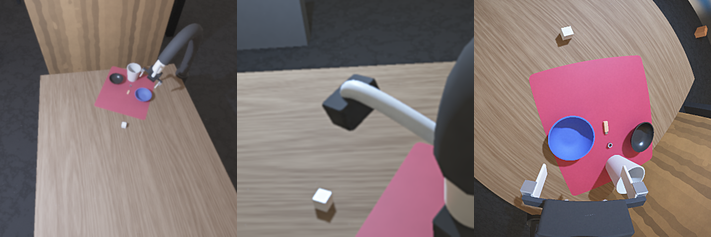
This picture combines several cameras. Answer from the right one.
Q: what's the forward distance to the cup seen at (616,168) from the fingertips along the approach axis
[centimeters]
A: 10.5 centimeters
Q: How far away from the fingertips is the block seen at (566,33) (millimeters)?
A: 268 millimeters
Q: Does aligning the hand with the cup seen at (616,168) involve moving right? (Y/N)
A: Y
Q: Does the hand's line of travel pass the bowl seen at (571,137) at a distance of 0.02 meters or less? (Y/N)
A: N
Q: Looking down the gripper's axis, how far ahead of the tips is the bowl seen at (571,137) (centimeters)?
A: 13.8 centimeters
